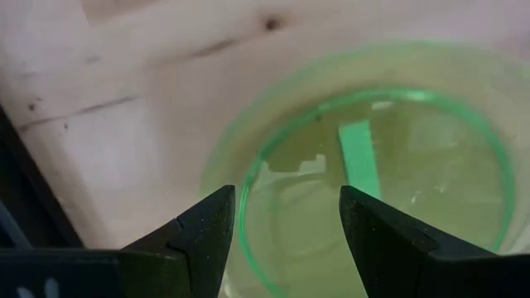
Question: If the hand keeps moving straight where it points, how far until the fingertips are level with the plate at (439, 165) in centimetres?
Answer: 0.9

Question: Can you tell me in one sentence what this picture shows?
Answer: A black two-fingered gripper is above a translucent yellowish-green round dish with a small green rectangular piece in it, on a light wooden surface.

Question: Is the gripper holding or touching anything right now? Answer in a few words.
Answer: Nothing that I can see.

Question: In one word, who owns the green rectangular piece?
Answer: Unknown

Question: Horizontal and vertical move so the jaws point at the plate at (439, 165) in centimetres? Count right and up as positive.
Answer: [6.4, 1.0]

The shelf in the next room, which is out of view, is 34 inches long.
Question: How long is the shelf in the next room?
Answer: The shelf in the next room is 34 inches long.

